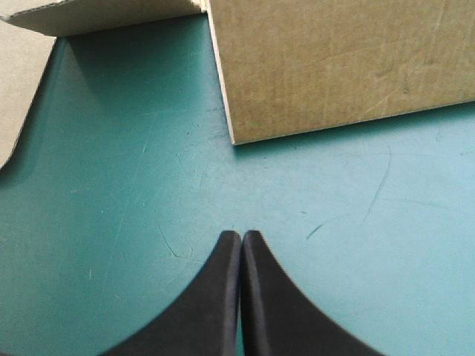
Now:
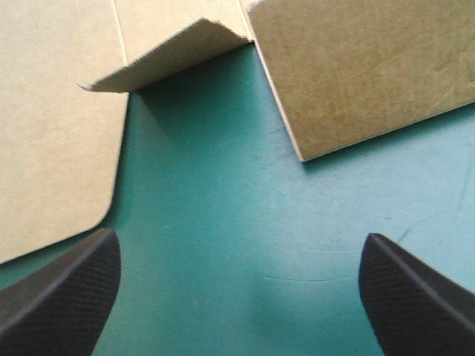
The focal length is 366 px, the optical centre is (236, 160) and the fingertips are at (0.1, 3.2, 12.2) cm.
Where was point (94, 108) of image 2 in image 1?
[12, 47]
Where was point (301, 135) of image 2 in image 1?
[238, 117]
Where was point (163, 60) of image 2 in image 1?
[102, 7]
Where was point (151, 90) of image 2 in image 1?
[83, 40]
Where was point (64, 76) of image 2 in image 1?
out of view
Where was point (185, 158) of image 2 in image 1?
[109, 121]
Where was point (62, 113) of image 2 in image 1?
out of view
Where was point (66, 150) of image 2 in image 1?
out of view
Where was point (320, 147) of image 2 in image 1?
[254, 133]
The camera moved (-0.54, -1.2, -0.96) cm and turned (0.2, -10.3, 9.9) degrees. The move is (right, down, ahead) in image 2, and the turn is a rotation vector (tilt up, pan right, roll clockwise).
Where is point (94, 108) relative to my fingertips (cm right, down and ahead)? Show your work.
Same point in image 1: (12, 47)
Lens distortion: small
Corrected for the turn = (12, 47) rotated by (-0.2, 10.3, -9.9) degrees = (80, 90)
Shift in y = 90 − 108 = -18 px
Pixels from centre = 90 − 160 = -70 px
Depth = (focal length × move down − pixels from centre × move ahead) / shift = (366 × (-1.2) − (-70) × (-0.96)) / (-18) = (-439.2 − 67.2) / (-18) = -506.4 / (-18) = 28.1 cm
Right of the camera = (x − centre x) × depth / focal length = (94 − 236) × 28.1 / 366 = -10.9 cm
Down from the camera = (y − centre y) × depth / focal length = (108 − 160) × 28.1 / 366 = -4.0 cm
Offset = (right, down, depth) − fingertips = (-10.9, -4.0, 28.1) − (0.1, 3.2, 12.2) = (-11.0, -7.2, 15.9) cm
Between the fingers? no
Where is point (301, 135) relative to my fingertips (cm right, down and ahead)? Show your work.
Same point in image 1: (238, 117)
Lens distortion: small
Corrected for the turn = (238, 117) rotated by (-0.2, 10.3, -9.9) degrees = (297, 112)
Shift in y = 112 − 135 = -23 px
Pixels from centre = 112 − 160 = -48 px
Depth = (focal length × move down − pixels from centre × move ahead) / shift = (366 × (-1.2) − (-48) × (-0.96)) / (-23) = (-439.2 − 46.08) / (-23) = -485.28 / (-23) = 21.1 cm
Right of the camera = (x − centre x) × depth / focal length = (301 − 236) × 21.1 / 366 = 3.7 cm
Down from the camera = (y − centre y) × depth / focal length = (135 − 160) × 21.1 / 366 = -1.4 cm
Offset = (right, down, depth) − fingertips = (3.7, -1.4, 21.1) − (0.1, 3.2, 12.2) = (3.6, -4.6, 8.9) cm
Between the fingers? no
